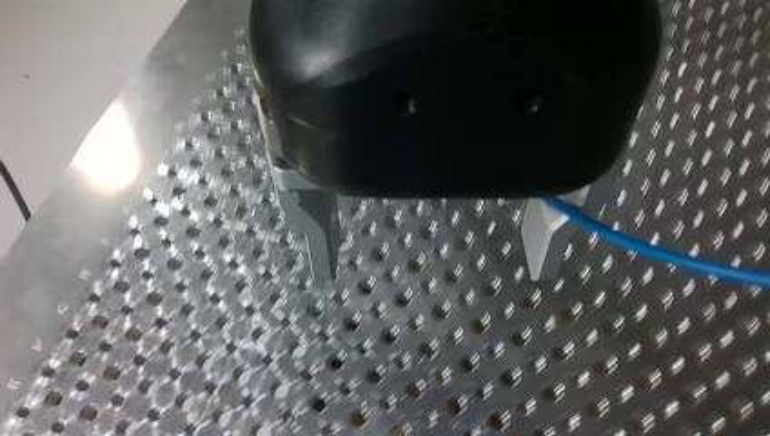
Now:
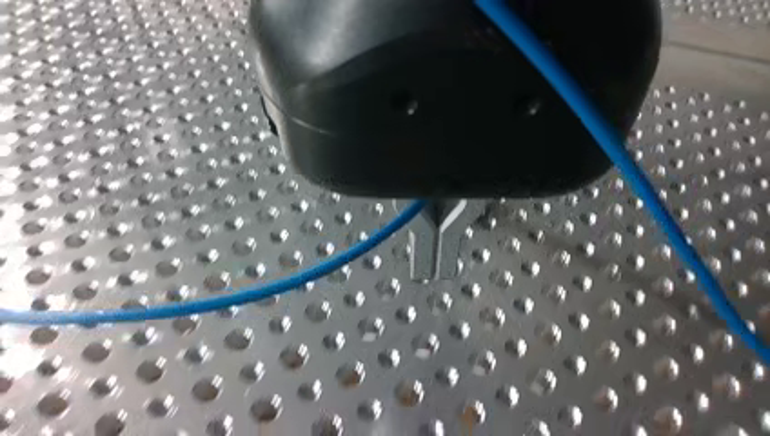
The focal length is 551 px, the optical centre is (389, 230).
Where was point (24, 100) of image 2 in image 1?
out of view
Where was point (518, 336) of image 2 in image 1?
out of view
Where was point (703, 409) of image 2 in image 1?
out of view
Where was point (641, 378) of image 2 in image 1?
out of view
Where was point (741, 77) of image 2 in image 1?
out of view
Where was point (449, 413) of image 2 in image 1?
out of view
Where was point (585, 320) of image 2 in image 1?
out of view
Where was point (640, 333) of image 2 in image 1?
out of view
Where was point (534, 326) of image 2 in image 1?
out of view
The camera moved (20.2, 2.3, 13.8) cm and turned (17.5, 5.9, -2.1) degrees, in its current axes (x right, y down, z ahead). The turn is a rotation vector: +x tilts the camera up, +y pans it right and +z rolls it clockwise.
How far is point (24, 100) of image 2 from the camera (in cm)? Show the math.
Match in image 1: out of view, so can't triangulate
Depth by eye: about 28.0 cm
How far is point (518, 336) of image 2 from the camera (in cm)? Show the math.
Match in image 1: out of view, so can't triangulate
Depth by eye: about 19.5 cm
